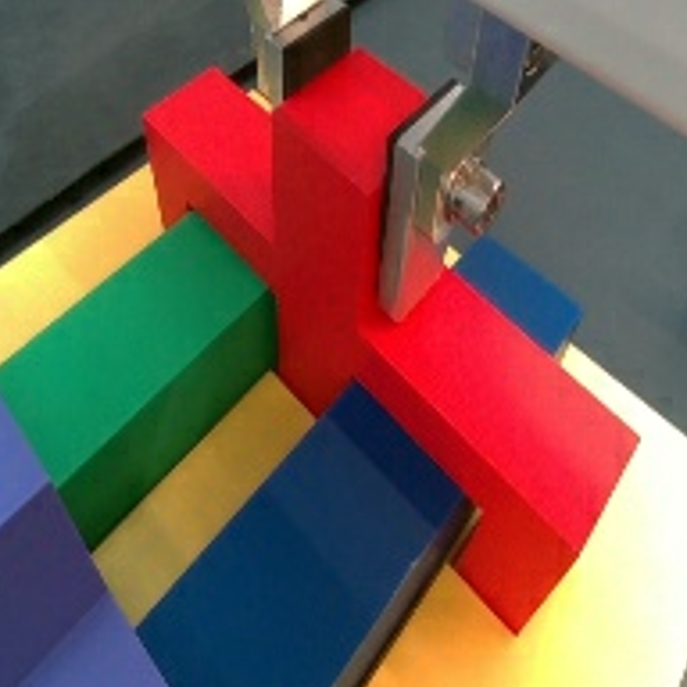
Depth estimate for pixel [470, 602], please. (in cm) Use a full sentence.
Seen from the camera, pixel [470, 602] lies at a depth of 15 cm.
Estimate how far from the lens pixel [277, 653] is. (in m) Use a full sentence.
In camera coordinates, pixel [277, 653] has a depth of 0.12 m.
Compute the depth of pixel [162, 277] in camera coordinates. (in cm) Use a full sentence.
From the lens, pixel [162, 277] is about 17 cm away.
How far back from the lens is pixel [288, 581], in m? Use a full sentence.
The distance from the camera to pixel [288, 581] is 0.13 m.
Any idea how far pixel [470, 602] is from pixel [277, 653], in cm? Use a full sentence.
distance from pixel [470, 602] to pixel [277, 653] is roughly 6 cm
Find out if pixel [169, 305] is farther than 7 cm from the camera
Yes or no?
yes
